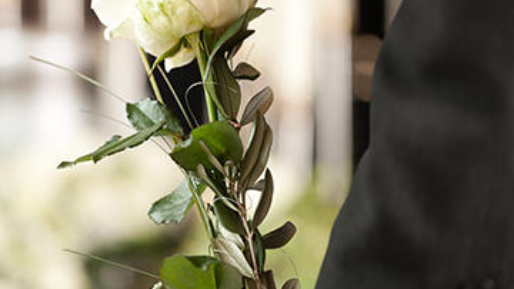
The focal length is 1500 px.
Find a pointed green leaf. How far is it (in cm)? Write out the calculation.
Pixel: (213, 142)
Edge pixels: (172, 158), (237, 136)
Size in pixels = √((237 − 172)² + (158 − 136)²) = 69 px
Actual size ≈ 3.3 cm
Distance = focal length × actual size ÷ size in pixels = 1500 × 3.3 ÷ 69 = 71.7 cm
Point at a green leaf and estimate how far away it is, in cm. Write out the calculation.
Pixel: (116, 145)
Edge pixels: (57, 168), (164, 123)
Size in pixels = √((164 − 57)² + (168 − 123)²) = 116 px
Actual size ≈ 5.7 cm
Distance = focal length × actual size ÷ size in pixels = 1500 × 5.7 ÷ 116 = 73.7 cm
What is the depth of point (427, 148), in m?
0.689
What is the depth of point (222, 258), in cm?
74.3
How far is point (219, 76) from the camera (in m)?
0.757
